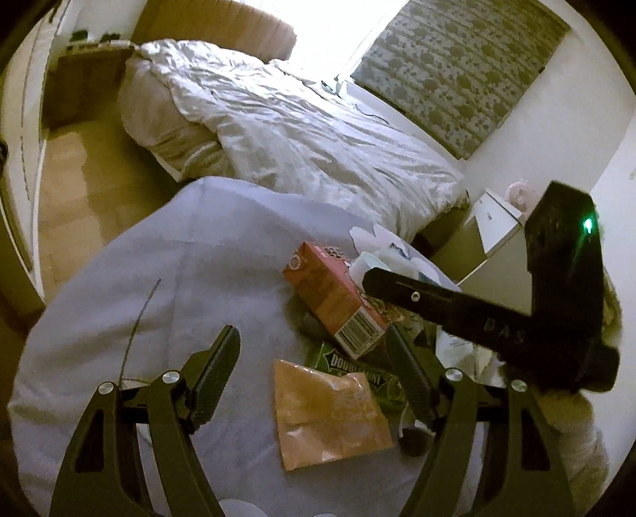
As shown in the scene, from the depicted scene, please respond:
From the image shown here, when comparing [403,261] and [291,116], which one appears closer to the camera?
[403,261]

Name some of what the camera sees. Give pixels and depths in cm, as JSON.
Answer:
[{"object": "lilac cloth-covered table", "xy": [159, 259], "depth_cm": 13.7}, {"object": "green Doublemint gum pack", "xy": [350, 364], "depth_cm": 15.2}, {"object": "orange-brown packet", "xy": [326, 414], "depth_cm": 11.5}, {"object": "pink carton", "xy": [334, 298], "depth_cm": 16.2}]

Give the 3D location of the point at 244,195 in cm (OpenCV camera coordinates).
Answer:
(-6.4, -6.5, 21.7)

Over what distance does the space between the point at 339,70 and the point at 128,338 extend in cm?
241.2

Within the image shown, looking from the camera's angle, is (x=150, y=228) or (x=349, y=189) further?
(x=349, y=189)

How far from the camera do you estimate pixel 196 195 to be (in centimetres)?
19.3

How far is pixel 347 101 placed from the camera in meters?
1.756

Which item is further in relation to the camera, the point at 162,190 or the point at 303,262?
the point at 162,190

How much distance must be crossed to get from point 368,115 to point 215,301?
6.434 feet

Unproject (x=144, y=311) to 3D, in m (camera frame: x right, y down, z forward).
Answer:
(-0.095, 0.026, 0.113)

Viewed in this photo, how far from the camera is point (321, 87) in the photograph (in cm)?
171.2

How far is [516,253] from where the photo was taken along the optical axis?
1.794 ft

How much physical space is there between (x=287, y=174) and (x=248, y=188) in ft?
0.769

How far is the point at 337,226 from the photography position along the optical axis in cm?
27.1

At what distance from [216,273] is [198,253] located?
0.020 meters

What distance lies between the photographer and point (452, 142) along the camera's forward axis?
142.1 cm

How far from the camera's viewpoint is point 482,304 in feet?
0.273

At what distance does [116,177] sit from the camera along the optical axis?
761 mm
